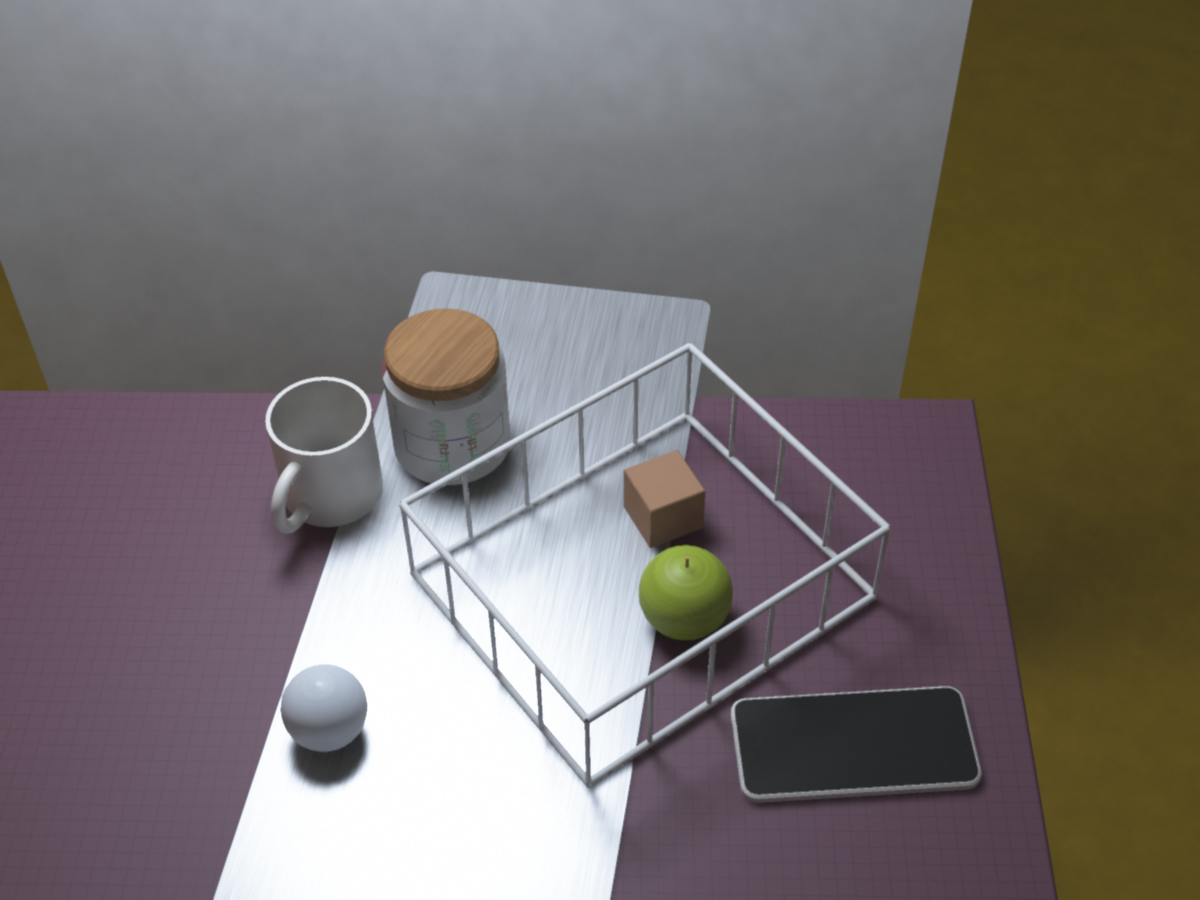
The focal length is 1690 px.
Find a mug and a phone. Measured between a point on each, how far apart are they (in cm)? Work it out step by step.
Mug: pixel (328, 474), depth ≈ 119.8 cm
Phone: pixel (854, 744), depth ≈ 111.2 cm
Offset in the image plane ≈ 40.0 cm
Depth offset = 119.8 − 111.2 = 8.6 cm
Distance = √(offset in the image plane² + depth offset²) = √(40.0² + 8.6²) = 40.9 cm
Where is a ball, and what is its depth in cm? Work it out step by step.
Pixel: (324, 707)
Edges: (292, 738), (354, 676)
Apparent span = √((354 − 292)² + (738 − 676)²) = 88 px
Real span ≈ 5.5 cm
Distance from the camera = focal length × real span ÷ apparent span = 1690 × 5.5 ÷ 88 = 105.6 cm
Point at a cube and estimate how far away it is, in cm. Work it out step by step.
Pixel: (663, 498)
Edges: (649, 460), (678, 536)
Apparent span = √((678 − 649)² + (536 − 460)²) = 81 px
Real span ≈ 5.9 cm
Distance from the camera = focal length × real span ÷ apparent span = 1690 × 5.9 ÷ 81 = 123.1 cm
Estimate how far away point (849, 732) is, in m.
1.118
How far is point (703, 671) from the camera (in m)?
1.160
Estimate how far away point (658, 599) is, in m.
1.138
